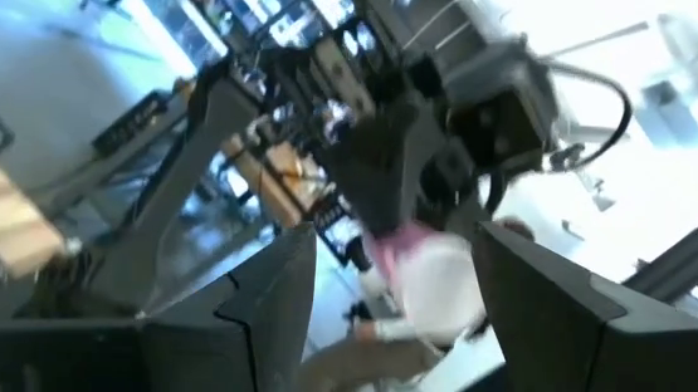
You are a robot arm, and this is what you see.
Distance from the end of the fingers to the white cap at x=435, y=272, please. 0.016 meters in a straight line.
